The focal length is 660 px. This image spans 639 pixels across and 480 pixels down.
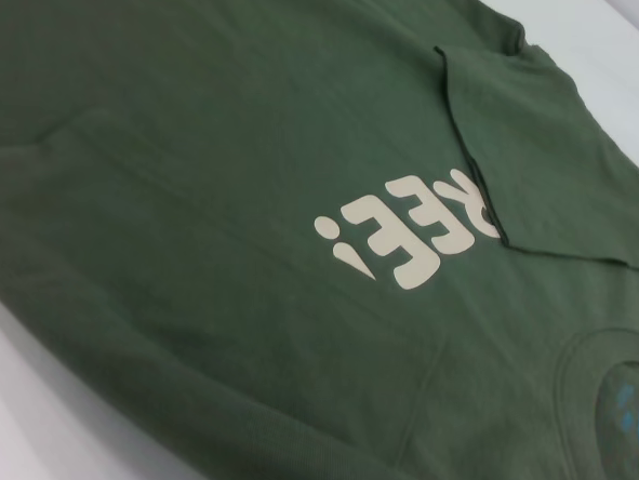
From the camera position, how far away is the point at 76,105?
0.288 m

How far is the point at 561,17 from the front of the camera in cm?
67.9

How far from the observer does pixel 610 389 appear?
33.3 cm

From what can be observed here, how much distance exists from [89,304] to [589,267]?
29.4 centimetres

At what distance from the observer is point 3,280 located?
224mm

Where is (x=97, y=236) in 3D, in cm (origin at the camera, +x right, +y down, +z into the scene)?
(-8.4, -0.1, 24.9)

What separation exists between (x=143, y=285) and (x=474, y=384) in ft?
0.491

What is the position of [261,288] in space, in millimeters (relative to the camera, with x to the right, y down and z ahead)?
(-24, 20, 270)

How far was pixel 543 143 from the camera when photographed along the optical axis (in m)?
0.463

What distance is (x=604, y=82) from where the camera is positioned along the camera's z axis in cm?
61.4

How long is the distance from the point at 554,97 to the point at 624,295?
0.165 metres

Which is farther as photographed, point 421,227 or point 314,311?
point 421,227

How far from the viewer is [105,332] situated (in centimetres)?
22.7

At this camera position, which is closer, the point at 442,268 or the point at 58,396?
the point at 58,396

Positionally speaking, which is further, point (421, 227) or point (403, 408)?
point (421, 227)

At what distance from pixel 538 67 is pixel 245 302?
347mm

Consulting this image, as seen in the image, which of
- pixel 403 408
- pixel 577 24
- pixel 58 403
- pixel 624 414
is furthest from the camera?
pixel 577 24

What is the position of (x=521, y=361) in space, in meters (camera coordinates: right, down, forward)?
(0.096, 0.058, 0.317)

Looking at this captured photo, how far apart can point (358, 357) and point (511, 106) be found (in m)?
0.263

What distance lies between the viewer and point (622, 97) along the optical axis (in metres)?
0.608

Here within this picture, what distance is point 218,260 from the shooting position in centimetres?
27.0

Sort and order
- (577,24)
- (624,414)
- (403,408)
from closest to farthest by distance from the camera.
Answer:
(403,408), (624,414), (577,24)

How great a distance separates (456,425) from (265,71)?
216mm
